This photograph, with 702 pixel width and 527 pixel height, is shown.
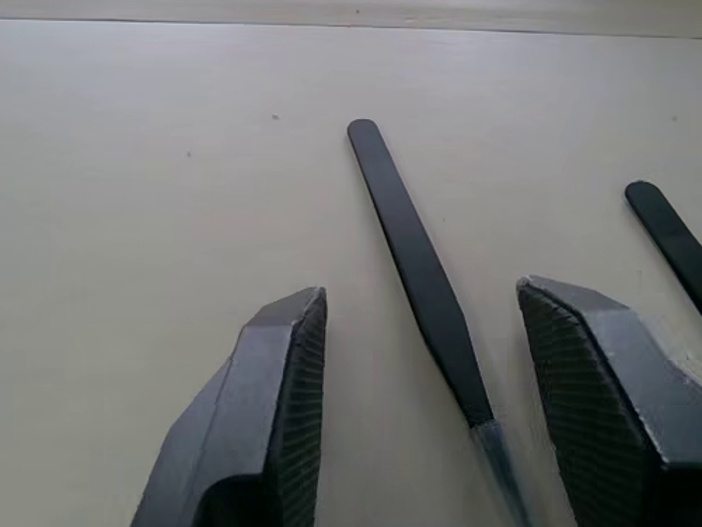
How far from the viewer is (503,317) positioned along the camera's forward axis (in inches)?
4.25

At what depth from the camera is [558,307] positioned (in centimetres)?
8.7

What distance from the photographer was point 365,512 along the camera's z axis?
0.274ft

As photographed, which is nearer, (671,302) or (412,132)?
(671,302)

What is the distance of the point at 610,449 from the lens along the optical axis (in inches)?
2.63

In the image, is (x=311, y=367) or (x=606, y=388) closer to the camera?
(x=606, y=388)

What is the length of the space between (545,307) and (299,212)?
0.057 metres

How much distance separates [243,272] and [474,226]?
4.9cm

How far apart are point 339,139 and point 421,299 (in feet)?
0.170

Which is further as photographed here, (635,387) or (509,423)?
(509,423)

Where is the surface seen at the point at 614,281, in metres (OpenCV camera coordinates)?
(0.055, 0.004, 0.112)

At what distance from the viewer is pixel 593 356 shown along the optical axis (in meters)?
0.071

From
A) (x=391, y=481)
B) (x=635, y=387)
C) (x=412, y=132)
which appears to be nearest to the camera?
(x=635, y=387)

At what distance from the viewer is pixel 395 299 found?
110 millimetres

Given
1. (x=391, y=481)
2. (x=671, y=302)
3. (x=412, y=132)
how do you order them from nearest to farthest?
(x=391, y=481), (x=671, y=302), (x=412, y=132)

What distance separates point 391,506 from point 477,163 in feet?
0.261

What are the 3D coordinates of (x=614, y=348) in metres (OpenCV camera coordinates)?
(0.034, 0.011, 0.070)

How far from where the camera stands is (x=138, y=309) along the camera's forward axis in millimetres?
108

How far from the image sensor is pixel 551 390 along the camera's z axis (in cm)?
9.2

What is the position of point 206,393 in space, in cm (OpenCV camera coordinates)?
(-1.8, 1.6, 7.0)

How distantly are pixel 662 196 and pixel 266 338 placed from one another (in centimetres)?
9.7

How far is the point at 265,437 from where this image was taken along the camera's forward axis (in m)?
0.062

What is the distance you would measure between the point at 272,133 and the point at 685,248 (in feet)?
0.325
